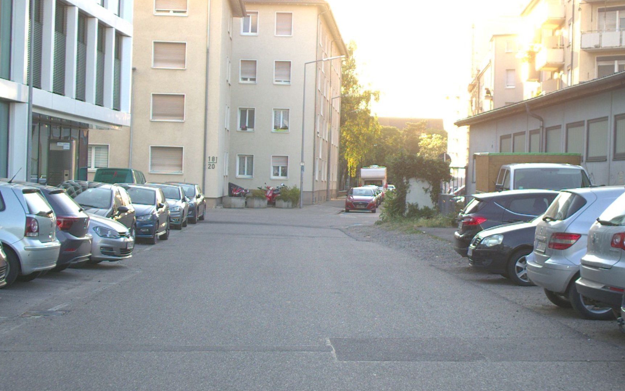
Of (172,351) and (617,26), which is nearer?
(172,351)

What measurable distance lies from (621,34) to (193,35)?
23754mm

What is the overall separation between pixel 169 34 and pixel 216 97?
163 inches

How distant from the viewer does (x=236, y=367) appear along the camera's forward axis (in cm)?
1032

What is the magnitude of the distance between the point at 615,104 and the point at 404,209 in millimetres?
19377

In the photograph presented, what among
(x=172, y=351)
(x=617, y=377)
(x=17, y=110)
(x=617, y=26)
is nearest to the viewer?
(x=617, y=377)

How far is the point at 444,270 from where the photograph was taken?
22218 millimetres

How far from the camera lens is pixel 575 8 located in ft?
257

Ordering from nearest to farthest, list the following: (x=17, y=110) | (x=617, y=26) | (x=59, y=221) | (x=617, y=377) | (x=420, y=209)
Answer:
1. (x=617, y=377)
2. (x=59, y=221)
3. (x=17, y=110)
4. (x=420, y=209)
5. (x=617, y=26)

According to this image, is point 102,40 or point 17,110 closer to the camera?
point 17,110

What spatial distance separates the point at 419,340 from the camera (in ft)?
40.1

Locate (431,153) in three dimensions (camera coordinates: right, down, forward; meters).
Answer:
(4.57, -1.61, 47.74)

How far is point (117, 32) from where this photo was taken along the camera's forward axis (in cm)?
4487

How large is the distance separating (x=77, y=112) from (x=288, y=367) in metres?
30.5

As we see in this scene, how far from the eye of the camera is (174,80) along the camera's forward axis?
6572 cm

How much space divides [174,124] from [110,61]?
71.2ft

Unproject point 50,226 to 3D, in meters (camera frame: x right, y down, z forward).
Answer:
(-3.60, 0.42, 17.14)

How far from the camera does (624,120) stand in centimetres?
2847

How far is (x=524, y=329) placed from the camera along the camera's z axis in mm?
13106

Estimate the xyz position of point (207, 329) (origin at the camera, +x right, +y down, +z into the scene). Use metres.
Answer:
(-1.10, 1.38, 12.98)

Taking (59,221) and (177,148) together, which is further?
(177,148)

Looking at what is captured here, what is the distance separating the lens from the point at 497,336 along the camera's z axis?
1254 cm

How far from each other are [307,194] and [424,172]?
26.4m
